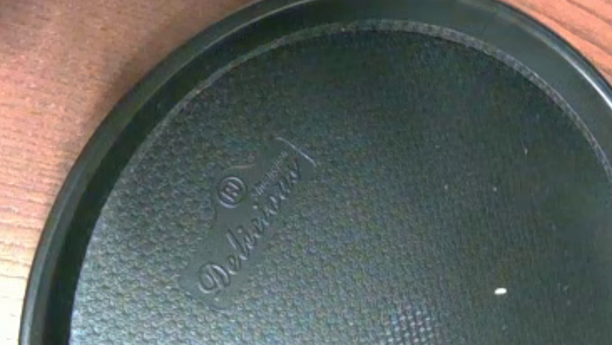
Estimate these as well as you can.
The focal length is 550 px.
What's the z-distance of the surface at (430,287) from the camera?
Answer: The depth is 0.283 m.
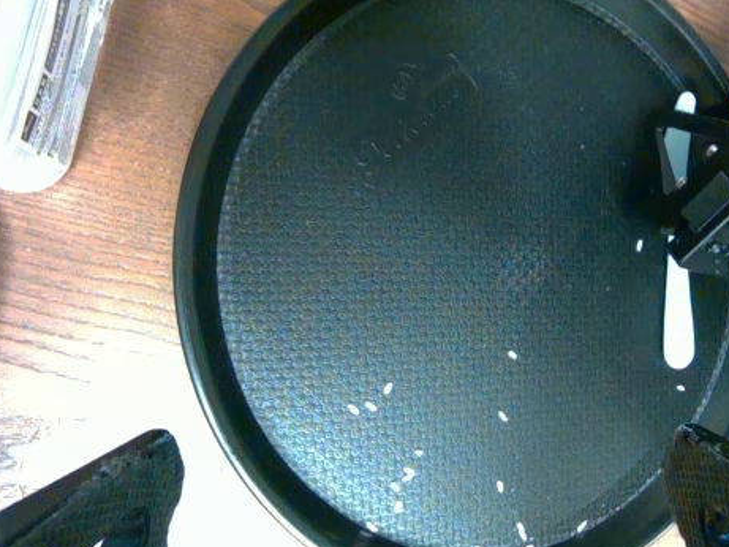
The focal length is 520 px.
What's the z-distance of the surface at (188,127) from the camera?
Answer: The depth is 0.248 m.
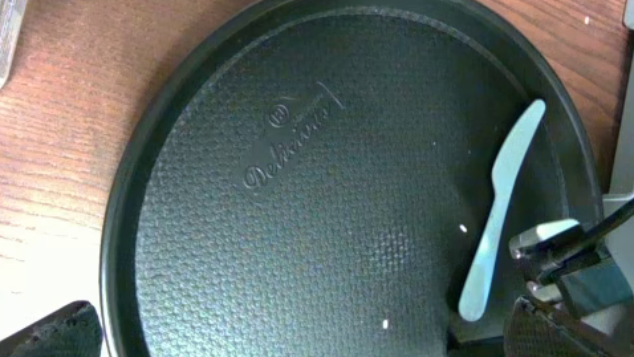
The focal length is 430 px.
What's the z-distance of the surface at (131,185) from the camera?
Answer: The depth is 0.229 m.
